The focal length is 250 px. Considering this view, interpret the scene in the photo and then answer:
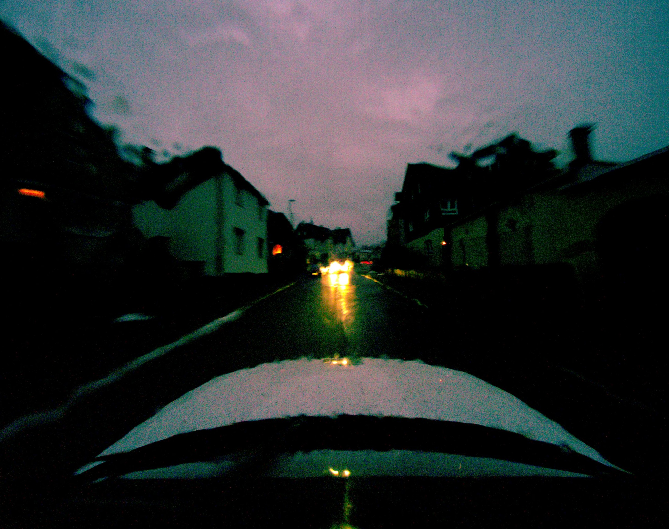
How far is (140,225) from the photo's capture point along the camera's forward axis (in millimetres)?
11526

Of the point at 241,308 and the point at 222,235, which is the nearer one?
the point at 241,308

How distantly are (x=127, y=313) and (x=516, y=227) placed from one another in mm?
13612

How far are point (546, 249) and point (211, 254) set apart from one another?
13.5 metres

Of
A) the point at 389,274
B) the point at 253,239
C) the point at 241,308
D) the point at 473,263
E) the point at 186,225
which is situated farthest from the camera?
the point at 389,274

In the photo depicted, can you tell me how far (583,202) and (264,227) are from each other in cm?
1582

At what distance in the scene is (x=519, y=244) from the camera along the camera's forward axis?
9.93 m

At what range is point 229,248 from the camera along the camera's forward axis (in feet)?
39.0

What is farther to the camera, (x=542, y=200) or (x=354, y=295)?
(x=354, y=295)

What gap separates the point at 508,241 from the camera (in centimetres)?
1061

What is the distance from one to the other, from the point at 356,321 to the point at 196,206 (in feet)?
33.4

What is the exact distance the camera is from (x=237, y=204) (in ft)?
42.2

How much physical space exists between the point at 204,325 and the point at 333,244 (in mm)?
61249

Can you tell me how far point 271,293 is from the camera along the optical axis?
12.5 metres

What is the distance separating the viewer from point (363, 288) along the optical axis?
15.1 m

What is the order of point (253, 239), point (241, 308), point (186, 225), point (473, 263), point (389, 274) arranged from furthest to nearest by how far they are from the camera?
point (389, 274)
point (253, 239)
point (473, 263)
point (186, 225)
point (241, 308)

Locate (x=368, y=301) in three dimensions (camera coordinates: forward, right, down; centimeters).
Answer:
(1008, 118, 151)

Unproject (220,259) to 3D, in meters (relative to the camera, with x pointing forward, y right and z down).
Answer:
(11.54, -5.46, -0.16)

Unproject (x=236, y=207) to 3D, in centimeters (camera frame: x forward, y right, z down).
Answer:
(1284, -525, -280)

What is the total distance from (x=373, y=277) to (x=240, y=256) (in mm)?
14835

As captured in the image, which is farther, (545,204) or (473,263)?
(473,263)

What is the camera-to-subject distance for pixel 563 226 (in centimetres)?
736

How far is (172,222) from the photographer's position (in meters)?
12.8
